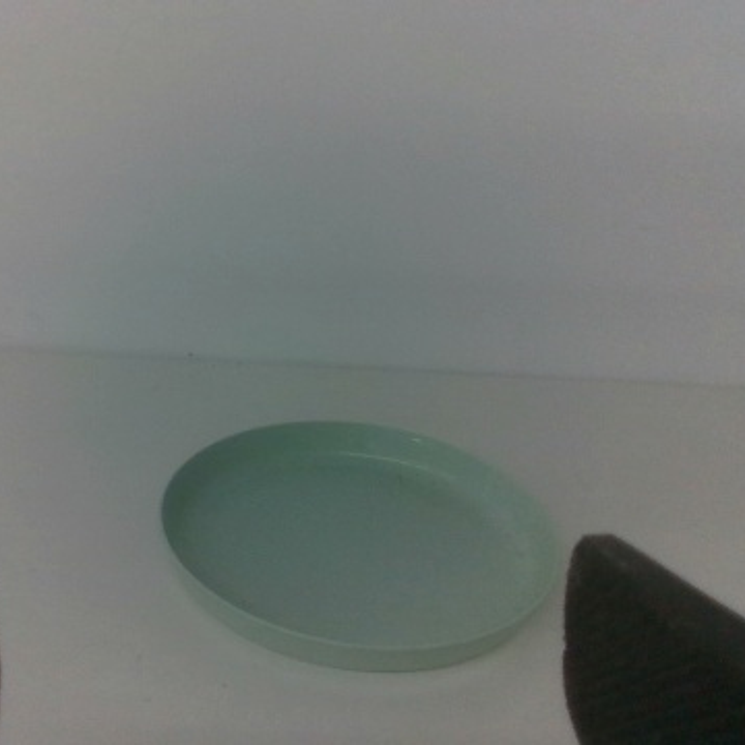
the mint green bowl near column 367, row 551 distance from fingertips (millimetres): 351
